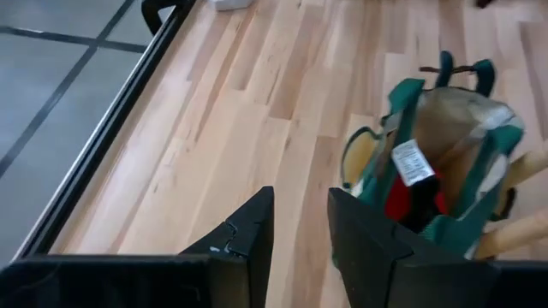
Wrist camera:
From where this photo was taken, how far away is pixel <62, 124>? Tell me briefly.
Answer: The distance from the camera to pixel <62, 124> is 157.0 cm.
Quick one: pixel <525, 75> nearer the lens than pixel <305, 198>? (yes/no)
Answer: No
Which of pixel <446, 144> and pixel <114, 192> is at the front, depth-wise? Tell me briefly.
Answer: Pixel <446, 144> and pixel <114, 192> differ in depth, and the closer of them is pixel <446, 144>.
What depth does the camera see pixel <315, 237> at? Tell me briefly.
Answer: The range from the camera to pixel <315, 237> is 35.0 cm.
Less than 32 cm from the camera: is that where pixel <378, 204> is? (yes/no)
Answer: Yes
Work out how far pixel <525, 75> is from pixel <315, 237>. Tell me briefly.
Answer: Pixel <525, 75> and pixel <315, 237> are 43.1 cm apart.
